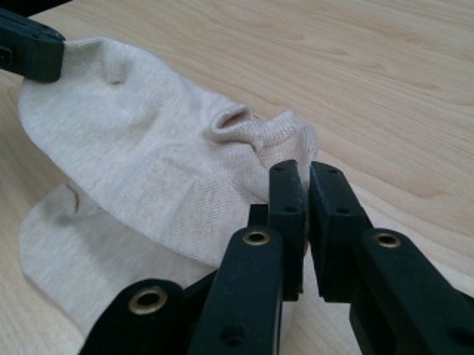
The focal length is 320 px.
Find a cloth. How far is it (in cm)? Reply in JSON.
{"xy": [166, 153], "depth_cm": 13.5}
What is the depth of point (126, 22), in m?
0.357
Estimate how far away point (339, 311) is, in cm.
15.1
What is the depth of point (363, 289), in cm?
7.1
